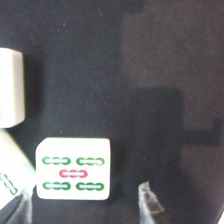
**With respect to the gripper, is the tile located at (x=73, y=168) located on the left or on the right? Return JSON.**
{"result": "left"}

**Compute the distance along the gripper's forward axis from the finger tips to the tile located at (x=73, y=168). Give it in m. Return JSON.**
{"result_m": 0.035}

